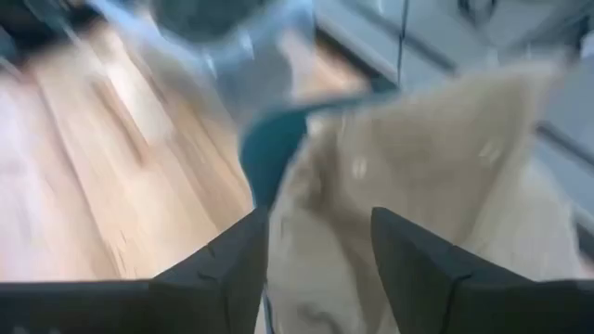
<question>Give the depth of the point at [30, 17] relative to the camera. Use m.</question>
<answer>0.472 metres or so.</answer>
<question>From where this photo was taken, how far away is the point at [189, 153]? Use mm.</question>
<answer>Maybe 377 millimetres.</answer>
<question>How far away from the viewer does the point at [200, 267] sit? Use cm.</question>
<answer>Roughly 6.3 centimetres from the viewpoint.</answer>
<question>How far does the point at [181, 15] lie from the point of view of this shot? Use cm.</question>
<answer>31.4 centimetres or so.</answer>
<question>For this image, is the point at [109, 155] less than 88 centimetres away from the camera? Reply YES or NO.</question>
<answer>YES</answer>
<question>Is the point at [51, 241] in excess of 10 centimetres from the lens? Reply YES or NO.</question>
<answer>YES</answer>
